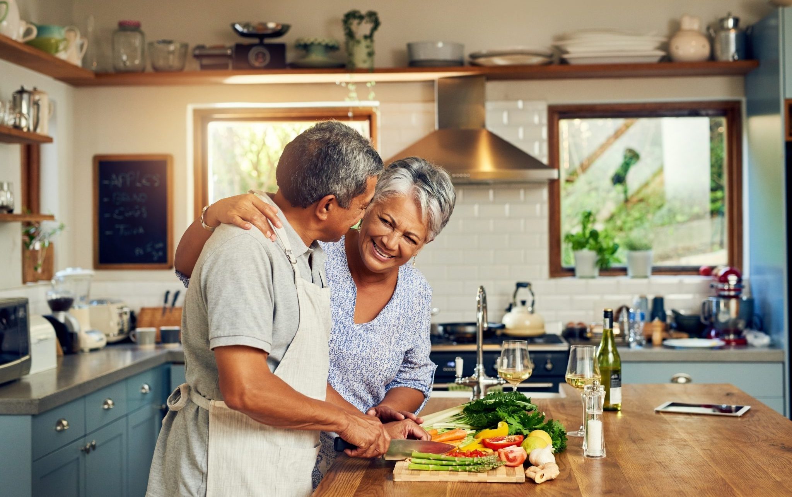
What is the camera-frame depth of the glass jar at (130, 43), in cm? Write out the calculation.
Opposite edges: (128, 20), (129, 72)
Real span parallel to the image plane ≈ 30.0 cm
Apparent span = √((129 - 128)² + (72 - 20)²) = 52 px
Focal length ≈ 810 px
Depth = focal length · real span / apparent span = 810 · 30.0 / 52 = 467.3 cm
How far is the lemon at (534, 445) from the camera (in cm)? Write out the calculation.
Opposite edges: (523, 448), (545, 440)
Real span parallel to the image plane ≈ 5.4 cm
Apparent span = √((545 - 523)² + (448 - 440)²) = 23 px
Depth = focal length · real span / apparent span = 810 · 5.4 / 23 = 190.2 cm
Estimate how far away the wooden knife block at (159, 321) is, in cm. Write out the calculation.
Opposite edges: (136, 324), (181, 324)
Real span parallel to the image plane ≈ 26.2 cm
Apparent span = 181 - 136 = 45 px
Depth = focal length · real span / apparent span = 810 · 26.2 / 45 = 471.6 cm
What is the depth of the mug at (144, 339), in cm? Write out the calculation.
Opposite edges: (130, 336), (156, 336)
Real span parallel to the image plane ≈ 13.8 cm
Apparent span = 156 - 130 = 26 px
Depth = focal length · real span / apparent span = 810 · 13.8 / 26 = 429.9 cm
